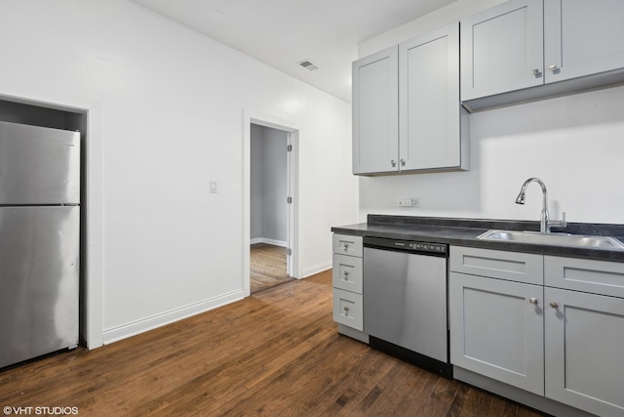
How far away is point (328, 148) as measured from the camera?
4.39 meters

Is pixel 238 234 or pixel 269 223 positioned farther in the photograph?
pixel 269 223

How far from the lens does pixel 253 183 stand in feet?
22.1

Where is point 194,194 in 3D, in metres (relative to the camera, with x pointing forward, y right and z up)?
(2.81, -1.17, 0.14)

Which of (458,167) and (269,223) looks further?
(269,223)

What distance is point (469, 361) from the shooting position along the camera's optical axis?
1.69m

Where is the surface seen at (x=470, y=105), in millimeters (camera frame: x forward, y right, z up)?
(2125, 1194, 771)

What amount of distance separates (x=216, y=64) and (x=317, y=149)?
68.9 inches

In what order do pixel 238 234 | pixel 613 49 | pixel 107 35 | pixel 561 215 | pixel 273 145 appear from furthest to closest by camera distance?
pixel 273 145 > pixel 238 234 > pixel 107 35 > pixel 561 215 > pixel 613 49

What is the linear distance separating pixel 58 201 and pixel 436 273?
2.68m

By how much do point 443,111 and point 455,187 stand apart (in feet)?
2.02

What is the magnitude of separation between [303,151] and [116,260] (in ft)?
8.32

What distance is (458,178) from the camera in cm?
230

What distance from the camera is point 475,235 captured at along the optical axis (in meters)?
1.81

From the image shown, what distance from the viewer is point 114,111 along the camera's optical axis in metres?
2.29

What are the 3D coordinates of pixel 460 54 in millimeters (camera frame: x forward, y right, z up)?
(2033, 1072, 1110)

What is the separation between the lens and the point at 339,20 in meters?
2.63

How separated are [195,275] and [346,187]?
2843 mm

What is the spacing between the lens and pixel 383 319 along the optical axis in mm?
2072

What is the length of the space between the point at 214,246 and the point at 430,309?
2.15 meters

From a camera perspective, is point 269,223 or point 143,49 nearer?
point 143,49

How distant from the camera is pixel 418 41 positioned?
2211 millimetres

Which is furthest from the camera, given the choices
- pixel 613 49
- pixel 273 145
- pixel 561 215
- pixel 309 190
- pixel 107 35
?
pixel 273 145
